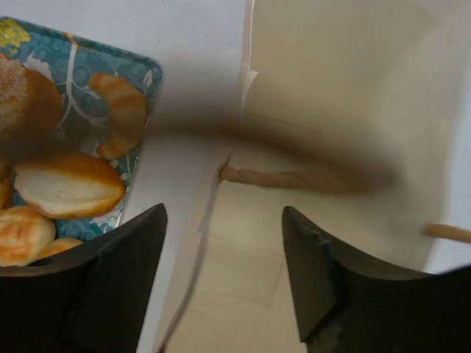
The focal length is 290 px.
**If the gripper slid straight sideways into the croissant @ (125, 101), which side of the croissant, as the camera sees it, would take the hit, right or left? Answer in JSON.**
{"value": "right"}

**Would a person facing the camera need to reach to their right to get the round pastry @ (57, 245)? Answer in JSON.**
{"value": "yes"}

**Sliding a ruler held flat across the picture from its top edge downward, which of the croissant or the round pastry does the ruler reach first? Answer in JSON.**
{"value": "the croissant"}

**Counting pixel rows from the top of the image, which of the round pastry or the croissant has the higher row index? Answer in JSON.**
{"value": "the round pastry"}

